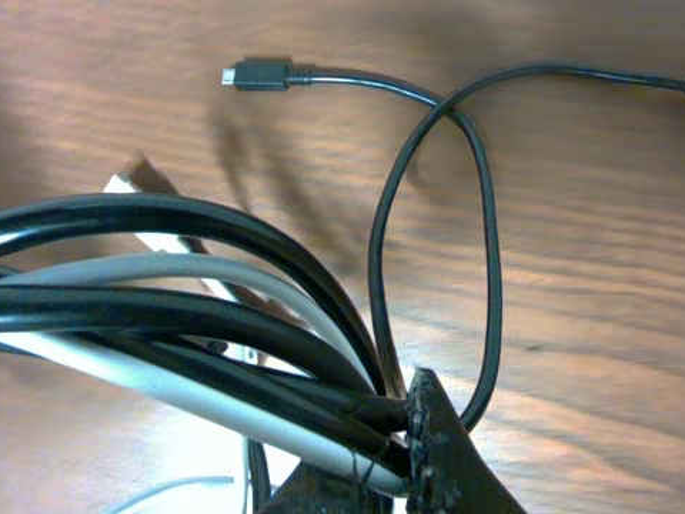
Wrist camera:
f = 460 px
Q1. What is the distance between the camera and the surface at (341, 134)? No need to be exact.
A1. 19 cm

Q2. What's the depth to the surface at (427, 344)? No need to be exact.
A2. 19 cm

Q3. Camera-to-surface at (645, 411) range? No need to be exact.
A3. 18 cm

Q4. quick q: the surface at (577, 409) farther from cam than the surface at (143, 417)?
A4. no

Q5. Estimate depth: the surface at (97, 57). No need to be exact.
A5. 20 cm

